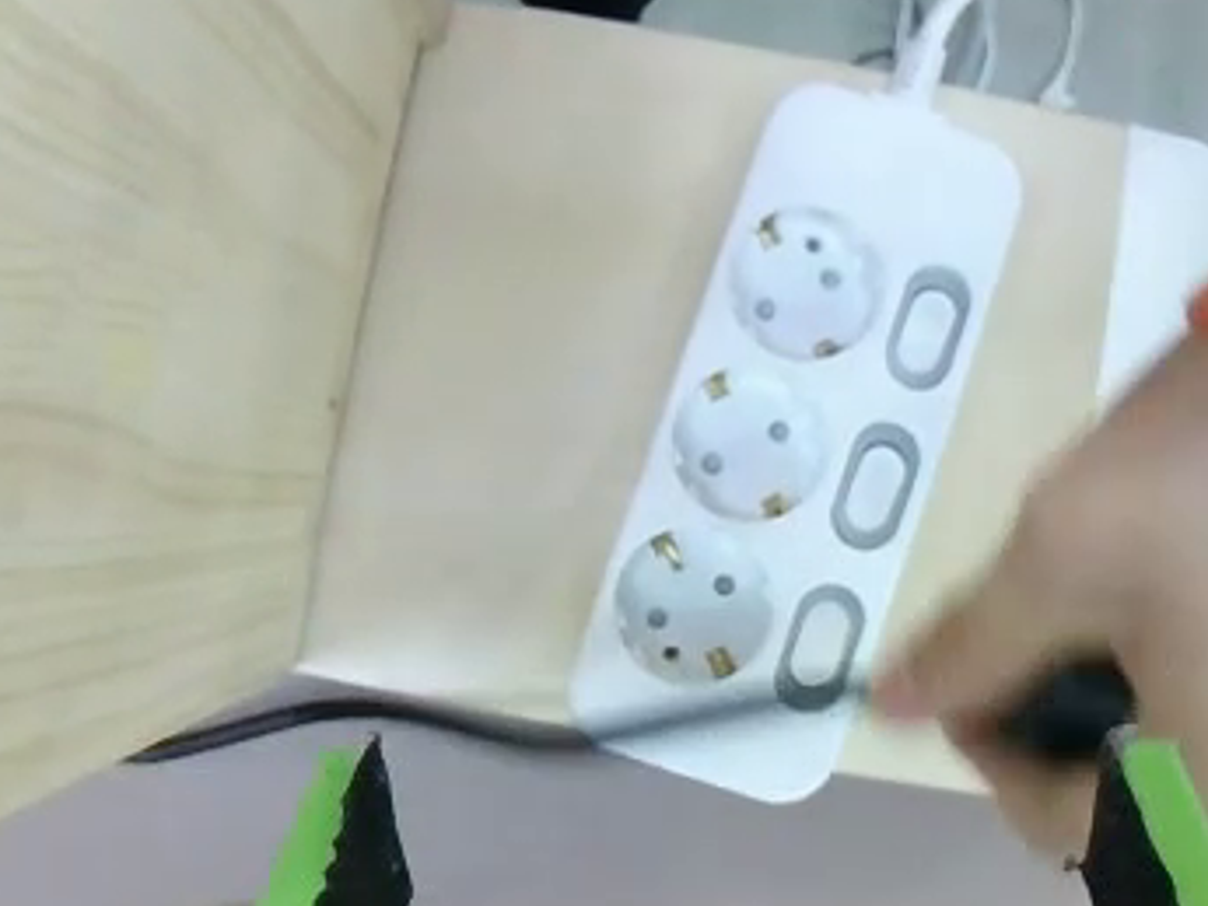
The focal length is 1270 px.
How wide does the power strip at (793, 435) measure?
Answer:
Best guess: 6.7 centimeters.
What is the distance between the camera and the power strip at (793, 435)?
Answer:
I'd estimate 30.9 centimeters.
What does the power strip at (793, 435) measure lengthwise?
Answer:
I make the power strip at (793, 435) about 17.8 centimeters.
